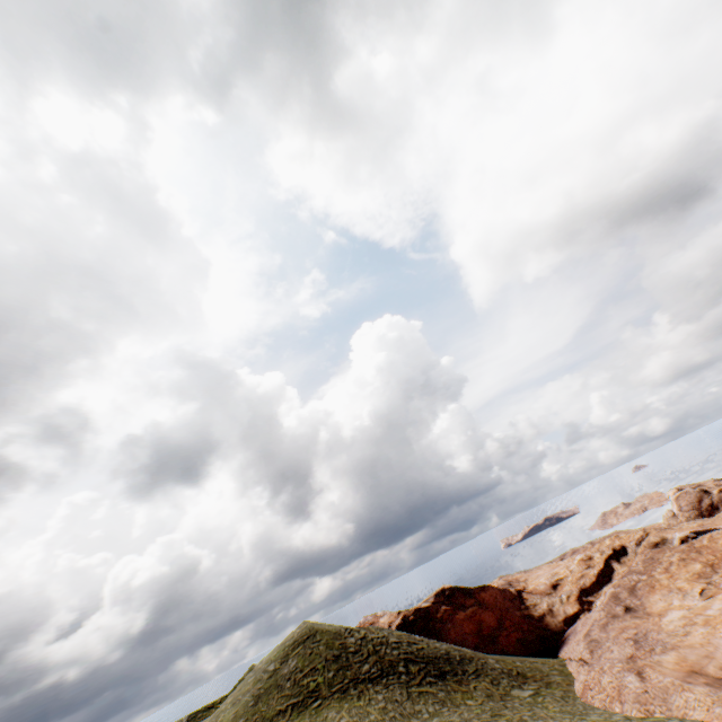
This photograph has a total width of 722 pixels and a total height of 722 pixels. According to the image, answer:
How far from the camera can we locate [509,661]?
29625 millimetres

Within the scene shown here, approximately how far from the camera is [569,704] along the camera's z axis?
21.9 meters

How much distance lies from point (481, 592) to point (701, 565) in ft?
73.4

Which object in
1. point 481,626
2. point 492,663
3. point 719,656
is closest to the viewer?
point 719,656

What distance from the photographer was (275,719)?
24094mm

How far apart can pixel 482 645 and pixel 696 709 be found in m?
26.6

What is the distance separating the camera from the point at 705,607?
25844 millimetres

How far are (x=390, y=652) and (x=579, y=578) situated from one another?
123 ft

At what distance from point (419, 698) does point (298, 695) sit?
8558mm

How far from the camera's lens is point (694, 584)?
32.4 metres

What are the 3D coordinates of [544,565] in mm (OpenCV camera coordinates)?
(35198, 39313, 69312)

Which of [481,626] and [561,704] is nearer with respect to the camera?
[561,704]

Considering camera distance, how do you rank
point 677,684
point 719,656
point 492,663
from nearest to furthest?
point 677,684 < point 719,656 < point 492,663

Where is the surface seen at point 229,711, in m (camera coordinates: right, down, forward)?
(-9.66, 25.74, 26.53)

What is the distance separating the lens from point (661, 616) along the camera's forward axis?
27781 mm

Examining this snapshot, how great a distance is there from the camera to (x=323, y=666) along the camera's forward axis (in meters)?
27.7

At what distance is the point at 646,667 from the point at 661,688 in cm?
298

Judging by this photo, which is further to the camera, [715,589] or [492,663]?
[715,589]

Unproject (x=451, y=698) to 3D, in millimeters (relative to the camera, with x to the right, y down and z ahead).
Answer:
(6010, 22360, 23891)

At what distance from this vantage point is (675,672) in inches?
794

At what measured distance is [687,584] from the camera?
107ft

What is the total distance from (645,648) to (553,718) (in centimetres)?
890

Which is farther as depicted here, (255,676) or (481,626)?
(481,626)
